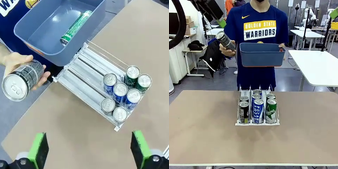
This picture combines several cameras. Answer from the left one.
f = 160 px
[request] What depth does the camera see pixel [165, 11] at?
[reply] Seen from the camera, pixel [165, 11] lies at a depth of 78.8 cm.
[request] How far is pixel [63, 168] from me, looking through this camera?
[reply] From the viewpoint of this photo, pixel [63, 168] is 61.6 cm away.
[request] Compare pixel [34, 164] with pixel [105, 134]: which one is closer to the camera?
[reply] In the comparison between pixel [34, 164] and pixel [105, 134], the closer to the camera is pixel [34, 164].
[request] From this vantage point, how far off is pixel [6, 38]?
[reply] From the lens, pixel [6, 38] is about 60.2 cm away.
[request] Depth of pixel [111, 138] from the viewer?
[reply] The camera's distance to pixel [111, 138] comes out to 62.7 cm.
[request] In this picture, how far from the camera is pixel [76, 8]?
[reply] Pixel [76, 8] has a depth from the camera of 56.1 cm.
